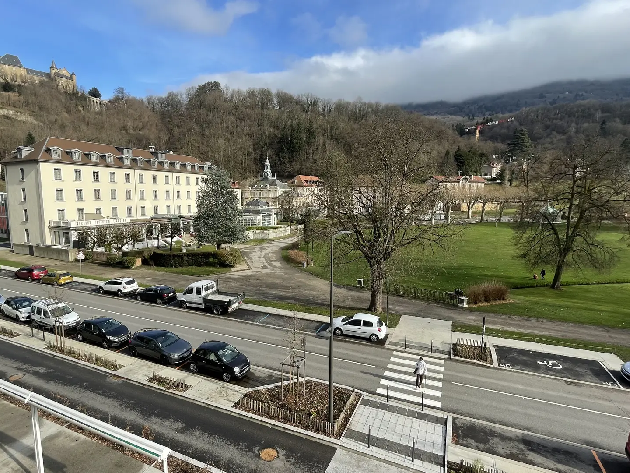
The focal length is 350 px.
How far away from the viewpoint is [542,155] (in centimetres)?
4980

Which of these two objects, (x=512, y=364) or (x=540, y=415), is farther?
(x=512, y=364)

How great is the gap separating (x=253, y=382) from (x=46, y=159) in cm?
4760

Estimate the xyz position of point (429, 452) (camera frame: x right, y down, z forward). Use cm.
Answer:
(387, 737, 1205)

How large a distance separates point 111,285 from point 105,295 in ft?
3.72

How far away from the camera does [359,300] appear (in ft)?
104

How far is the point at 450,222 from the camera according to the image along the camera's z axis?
2761 cm

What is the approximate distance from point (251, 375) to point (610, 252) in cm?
3556

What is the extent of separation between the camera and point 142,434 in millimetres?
11993

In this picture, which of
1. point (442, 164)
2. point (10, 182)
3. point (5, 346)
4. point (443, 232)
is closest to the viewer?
point (5, 346)

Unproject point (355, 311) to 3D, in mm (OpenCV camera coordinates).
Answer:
(3118, 5956, 27845)

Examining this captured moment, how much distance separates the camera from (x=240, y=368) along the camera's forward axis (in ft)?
53.7

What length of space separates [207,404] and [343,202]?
52.3 feet

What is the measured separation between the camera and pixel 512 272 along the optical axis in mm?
42506

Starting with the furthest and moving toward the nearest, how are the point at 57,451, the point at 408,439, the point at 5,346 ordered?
the point at 5,346, the point at 408,439, the point at 57,451

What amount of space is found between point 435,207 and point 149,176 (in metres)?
53.0

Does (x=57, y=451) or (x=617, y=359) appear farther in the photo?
(x=617, y=359)

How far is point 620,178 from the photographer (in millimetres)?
33487

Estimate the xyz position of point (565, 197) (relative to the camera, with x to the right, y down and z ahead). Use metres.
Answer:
(24.03, -3.76, 34.72)

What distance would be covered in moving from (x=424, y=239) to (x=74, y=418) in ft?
75.6

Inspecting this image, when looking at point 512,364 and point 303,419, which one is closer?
point 303,419

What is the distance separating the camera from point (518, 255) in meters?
45.2

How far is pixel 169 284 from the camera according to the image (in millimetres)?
35008
